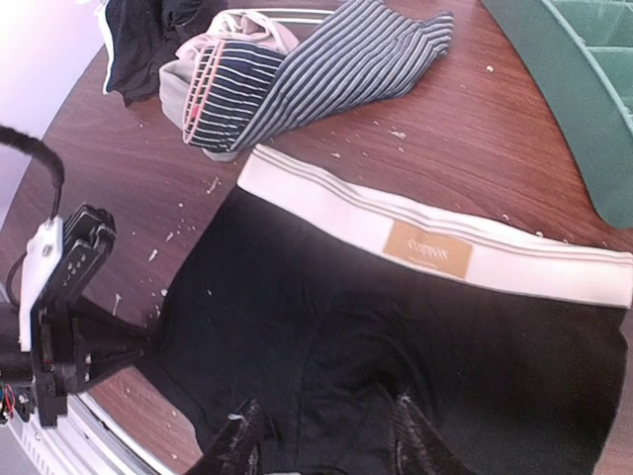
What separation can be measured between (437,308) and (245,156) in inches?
7.45

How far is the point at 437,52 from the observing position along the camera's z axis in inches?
9.36

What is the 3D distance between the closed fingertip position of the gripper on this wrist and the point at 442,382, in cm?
12.7

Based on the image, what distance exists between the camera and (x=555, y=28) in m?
0.159

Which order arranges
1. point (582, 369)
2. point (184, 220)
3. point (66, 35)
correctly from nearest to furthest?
point (582, 369) → point (184, 220) → point (66, 35)

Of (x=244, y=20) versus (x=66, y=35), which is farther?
(x=66, y=35)

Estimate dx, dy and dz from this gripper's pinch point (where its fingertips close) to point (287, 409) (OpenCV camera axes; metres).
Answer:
(-0.024, 0.062, 0.112)

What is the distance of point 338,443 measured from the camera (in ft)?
0.624

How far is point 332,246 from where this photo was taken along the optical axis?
0.230m

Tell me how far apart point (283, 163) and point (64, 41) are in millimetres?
466

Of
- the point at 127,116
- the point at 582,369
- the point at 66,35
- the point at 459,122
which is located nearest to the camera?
the point at 582,369

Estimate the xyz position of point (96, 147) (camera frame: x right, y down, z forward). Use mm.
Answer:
(-272, -106, 335)

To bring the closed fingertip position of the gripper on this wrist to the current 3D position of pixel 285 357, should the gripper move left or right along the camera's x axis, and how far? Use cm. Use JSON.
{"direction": "left", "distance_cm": 2.6}

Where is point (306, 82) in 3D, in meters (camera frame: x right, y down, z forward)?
(-0.011, -0.113, 0.231)

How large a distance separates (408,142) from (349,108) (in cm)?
5.5

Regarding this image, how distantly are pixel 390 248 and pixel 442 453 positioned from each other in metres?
0.166

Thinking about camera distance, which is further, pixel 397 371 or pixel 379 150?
pixel 379 150

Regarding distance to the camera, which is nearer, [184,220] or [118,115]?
[184,220]

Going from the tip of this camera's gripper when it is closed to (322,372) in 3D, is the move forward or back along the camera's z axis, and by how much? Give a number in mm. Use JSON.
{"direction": "forward", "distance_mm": 115}

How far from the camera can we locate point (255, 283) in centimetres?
23.6

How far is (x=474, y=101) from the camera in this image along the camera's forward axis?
0.237 meters

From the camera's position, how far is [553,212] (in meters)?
0.199

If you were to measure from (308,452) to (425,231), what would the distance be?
170 mm

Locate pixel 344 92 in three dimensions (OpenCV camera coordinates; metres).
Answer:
(0.018, -0.107, 0.238)

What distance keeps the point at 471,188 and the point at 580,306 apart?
114 mm

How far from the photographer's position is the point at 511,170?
0.215m

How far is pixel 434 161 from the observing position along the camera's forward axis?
0.757 feet
